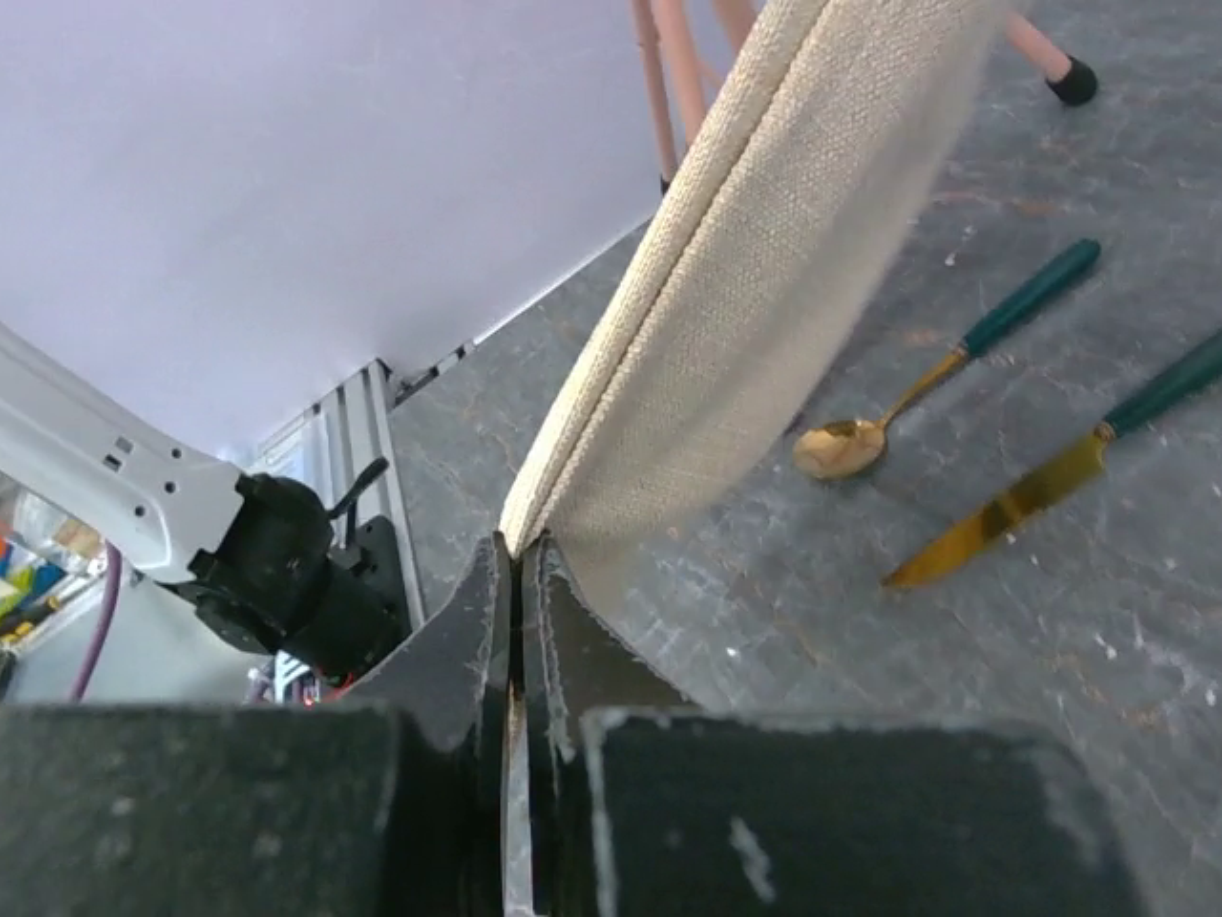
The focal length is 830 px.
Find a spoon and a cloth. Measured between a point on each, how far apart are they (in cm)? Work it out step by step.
Spoon: at (839, 447), depth ≈ 40.6 cm
Cloth: at (839, 113), depth ≈ 13.6 cm
Offset in the image plane ≈ 11.4 cm
Depth offset = 40.6 − 13.6 = 27.0 cm
Total distance = √(offset in the image plane² + depth offset²) = √(11.4² + 27.0²) = 29.3 cm
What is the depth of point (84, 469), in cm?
38.8
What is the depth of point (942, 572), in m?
0.362
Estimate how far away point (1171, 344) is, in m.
0.365
